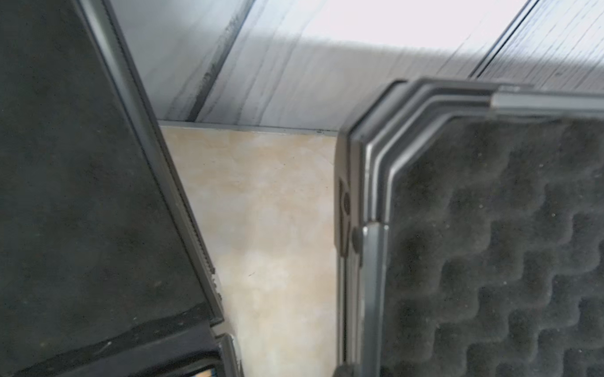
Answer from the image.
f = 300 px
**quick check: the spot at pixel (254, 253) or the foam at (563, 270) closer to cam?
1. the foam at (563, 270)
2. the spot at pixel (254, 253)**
1.

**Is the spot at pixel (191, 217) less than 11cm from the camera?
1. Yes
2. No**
2.

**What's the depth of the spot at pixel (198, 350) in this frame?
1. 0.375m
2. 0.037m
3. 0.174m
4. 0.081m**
3.

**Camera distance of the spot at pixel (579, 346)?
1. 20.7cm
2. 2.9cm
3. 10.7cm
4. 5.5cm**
3.

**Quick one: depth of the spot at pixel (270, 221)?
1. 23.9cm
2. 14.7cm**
1.

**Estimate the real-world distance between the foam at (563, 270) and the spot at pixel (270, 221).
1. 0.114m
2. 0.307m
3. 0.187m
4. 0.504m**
3.

